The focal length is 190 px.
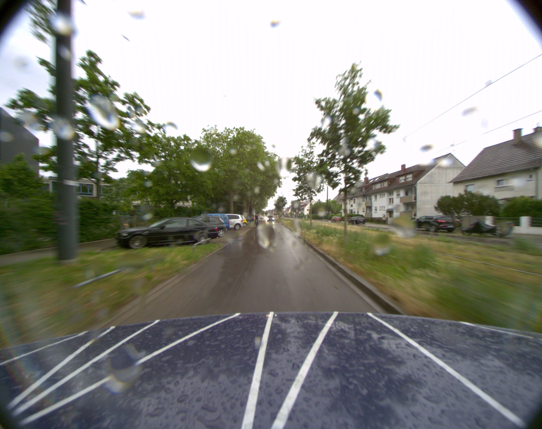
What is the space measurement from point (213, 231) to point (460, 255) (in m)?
11.4

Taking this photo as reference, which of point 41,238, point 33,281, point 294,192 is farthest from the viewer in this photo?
point 294,192

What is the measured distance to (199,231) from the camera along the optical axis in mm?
9564

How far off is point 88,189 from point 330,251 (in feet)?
183

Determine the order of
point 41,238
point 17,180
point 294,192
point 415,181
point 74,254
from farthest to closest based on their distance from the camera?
point 415,181, point 17,180, point 294,192, point 41,238, point 74,254

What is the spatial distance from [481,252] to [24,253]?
18.6 metres

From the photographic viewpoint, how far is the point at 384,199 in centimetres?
4149

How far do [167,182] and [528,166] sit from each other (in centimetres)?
3489

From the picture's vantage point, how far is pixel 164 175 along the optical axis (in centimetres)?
1685

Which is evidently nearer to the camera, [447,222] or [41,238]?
[41,238]

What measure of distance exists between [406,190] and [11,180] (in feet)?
165

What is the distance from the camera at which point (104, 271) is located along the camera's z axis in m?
4.96

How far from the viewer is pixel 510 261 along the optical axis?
7001 millimetres

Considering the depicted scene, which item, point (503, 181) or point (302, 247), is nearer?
point (302, 247)

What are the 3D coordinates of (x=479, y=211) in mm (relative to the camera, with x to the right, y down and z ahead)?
(20434, -475, 18754)

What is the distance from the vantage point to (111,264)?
5.80 meters

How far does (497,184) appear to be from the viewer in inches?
838

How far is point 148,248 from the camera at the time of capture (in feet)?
29.2

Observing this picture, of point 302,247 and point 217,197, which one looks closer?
point 302,247

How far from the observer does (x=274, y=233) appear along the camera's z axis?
56.3ft

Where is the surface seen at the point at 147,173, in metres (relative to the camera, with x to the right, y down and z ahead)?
(-10.78, -3.69, 16.44)

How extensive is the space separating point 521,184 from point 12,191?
153ft

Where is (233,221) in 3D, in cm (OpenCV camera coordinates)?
(-381, 45, 1889)
